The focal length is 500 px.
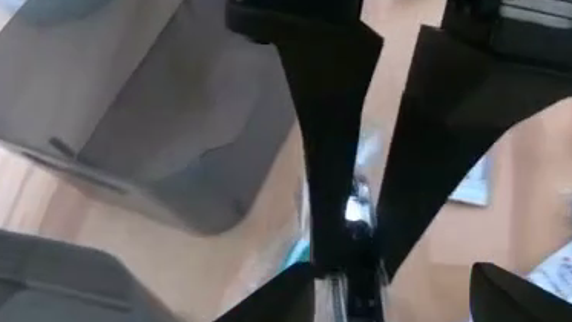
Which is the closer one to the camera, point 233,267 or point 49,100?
point 233,267

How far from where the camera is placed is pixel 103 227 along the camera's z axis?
300 mm

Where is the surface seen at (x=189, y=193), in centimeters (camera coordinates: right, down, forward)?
(-4.6, 1.6, 24.5)

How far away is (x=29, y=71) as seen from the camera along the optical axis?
0.951ft

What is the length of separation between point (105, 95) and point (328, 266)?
26.0 centimetres

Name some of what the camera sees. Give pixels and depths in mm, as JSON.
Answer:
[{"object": "clipper", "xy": [359, 290], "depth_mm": 123}]

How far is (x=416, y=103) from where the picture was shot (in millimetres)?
132

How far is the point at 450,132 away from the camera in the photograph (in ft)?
0.374

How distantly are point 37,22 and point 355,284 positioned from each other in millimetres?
247

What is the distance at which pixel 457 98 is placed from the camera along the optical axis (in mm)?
111

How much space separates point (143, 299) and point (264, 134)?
10.6cm

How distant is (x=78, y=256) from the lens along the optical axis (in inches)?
8.39

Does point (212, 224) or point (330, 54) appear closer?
point (330, 54)

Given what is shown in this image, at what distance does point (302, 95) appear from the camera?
0.110 metres

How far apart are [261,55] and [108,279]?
17.7 cm

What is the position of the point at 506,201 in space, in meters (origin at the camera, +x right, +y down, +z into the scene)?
(0.120, 0.022, 0.257)

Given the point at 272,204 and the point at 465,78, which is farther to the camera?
the point at 272,204

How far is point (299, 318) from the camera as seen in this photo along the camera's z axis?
8.7 centimetres
